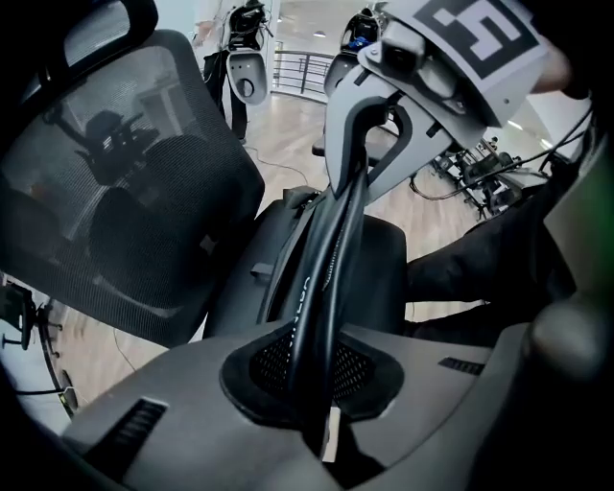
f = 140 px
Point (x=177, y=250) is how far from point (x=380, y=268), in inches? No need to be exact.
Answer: Approximately 19 in.
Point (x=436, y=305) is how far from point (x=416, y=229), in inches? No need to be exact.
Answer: Approximately 26 in.
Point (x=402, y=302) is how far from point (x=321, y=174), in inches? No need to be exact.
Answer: Approximately 47 in.
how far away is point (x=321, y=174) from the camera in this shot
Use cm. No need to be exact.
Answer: I'd estimate 121 cm.
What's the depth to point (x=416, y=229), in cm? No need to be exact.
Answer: Close to 112 cm.
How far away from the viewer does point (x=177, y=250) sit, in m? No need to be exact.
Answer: Maybe 0.22 m.
